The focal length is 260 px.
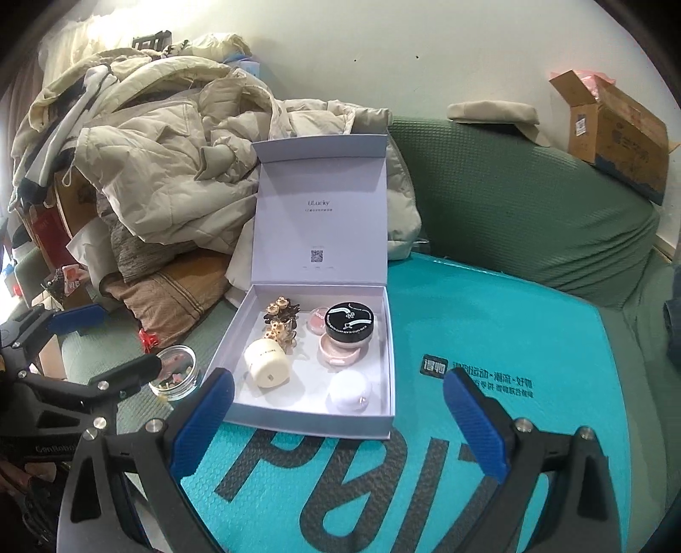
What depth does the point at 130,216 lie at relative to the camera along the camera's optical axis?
32.0cm

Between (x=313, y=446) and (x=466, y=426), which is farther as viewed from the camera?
(x=313, y=446)

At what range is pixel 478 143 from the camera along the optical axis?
441 millimetres

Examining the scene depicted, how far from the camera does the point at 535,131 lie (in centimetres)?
37.4

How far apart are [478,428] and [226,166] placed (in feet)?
1.66

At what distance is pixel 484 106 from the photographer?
14.58 inches

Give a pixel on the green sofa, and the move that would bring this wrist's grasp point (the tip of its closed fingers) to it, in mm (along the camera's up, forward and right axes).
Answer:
(532, 204), offset (238, 323, 440)

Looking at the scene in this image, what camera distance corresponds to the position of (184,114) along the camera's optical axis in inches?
16.57

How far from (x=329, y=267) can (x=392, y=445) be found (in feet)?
0.92

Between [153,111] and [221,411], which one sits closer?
[221,411]

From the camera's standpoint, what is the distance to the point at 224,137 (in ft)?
1.34

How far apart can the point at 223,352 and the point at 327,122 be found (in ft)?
1.59

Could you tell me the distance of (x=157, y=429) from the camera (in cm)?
6.3

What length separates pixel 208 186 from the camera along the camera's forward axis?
1.317 ft

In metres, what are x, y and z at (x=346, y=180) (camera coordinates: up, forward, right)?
(0.193, 0.420, 0.014)

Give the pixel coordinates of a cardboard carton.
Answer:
(617, 128)

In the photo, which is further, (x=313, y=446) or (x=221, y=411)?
(x=313, y=446)

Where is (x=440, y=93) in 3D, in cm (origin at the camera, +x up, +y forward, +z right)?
(52.3, 50.4, 26.9)

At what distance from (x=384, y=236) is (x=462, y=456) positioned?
340mm
